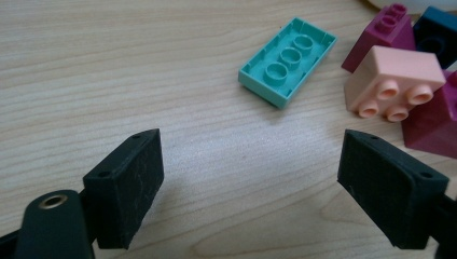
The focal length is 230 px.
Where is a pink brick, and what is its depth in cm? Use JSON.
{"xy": [397, 78], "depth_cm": 11.0}
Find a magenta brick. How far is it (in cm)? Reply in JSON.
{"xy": [429, 126], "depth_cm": 11.5}
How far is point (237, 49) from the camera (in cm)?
15.7
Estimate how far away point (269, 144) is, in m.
0.123
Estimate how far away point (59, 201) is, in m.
0.058
